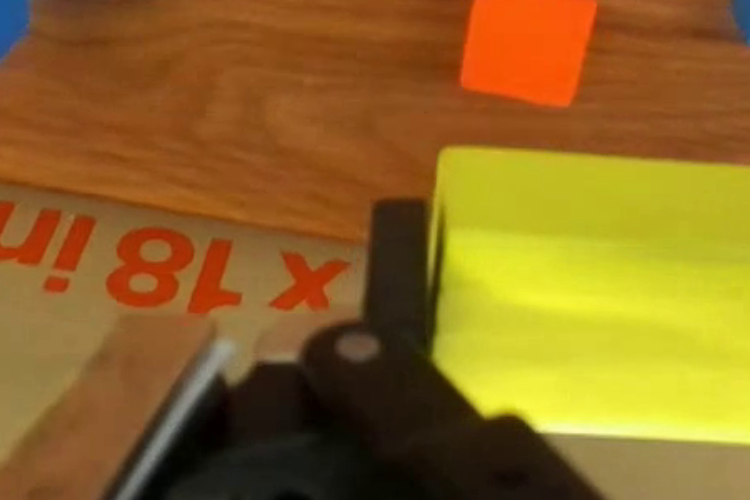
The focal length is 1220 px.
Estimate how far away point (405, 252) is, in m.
0.144
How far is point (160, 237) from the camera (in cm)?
35.7
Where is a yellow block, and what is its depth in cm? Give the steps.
Position in the image: (672, 302)
Edge pixels: (658, 438), (678, 162)
Size in pixels = √((678 − 658)² + (438 − 162)²) = 277 px
Actual size ≈ 3.8 cm
Distance = focal length × actual size / size in pixels = 1220 × 3.8 / 277 = 16.7 cm
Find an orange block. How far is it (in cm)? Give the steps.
Position in the image: (530, 27)
Edge pixels: (469, 15), (590, 37)
Size in pixels = √((590 − 469)² + (37 − 15)²) = 123 px
Actual size ≈ 3.0 cm
Distance = focal length × actual size / size in pixels = 1220 × 3.0 / 123 = 29.8 cm
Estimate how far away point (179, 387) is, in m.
0.112
